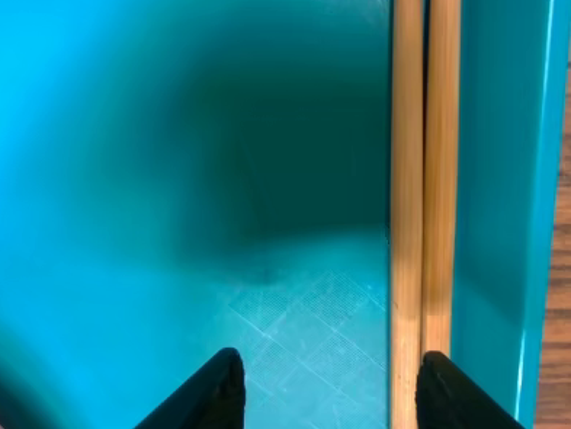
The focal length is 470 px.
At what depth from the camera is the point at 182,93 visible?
10.6 cm

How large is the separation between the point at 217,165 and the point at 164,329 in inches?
1.78

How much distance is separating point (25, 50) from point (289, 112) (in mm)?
59

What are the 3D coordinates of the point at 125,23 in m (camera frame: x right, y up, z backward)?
(-0.034, 0.041, -0.103)

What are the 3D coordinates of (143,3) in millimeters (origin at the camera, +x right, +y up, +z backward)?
(-30, 45, -101)

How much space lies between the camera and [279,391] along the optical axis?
12.6 cm

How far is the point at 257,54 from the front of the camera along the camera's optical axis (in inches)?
4.00

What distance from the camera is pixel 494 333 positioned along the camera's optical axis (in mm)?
105

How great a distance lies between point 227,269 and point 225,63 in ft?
0.158

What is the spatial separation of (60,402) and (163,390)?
0.029 meters

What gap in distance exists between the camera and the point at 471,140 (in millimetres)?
101

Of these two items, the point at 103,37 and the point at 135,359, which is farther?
the point at 135,359

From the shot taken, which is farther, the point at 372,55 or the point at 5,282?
the point at 5,282

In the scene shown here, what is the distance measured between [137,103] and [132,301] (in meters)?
0.049

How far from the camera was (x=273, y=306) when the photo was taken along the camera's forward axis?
0.119 m

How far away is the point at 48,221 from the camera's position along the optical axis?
118 millimetres

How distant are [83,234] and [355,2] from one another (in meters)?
0.083

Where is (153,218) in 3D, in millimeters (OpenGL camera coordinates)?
(-31, -1, -115)

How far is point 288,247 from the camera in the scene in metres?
0.114

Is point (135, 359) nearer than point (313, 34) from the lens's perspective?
No

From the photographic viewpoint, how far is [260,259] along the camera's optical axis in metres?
0.115
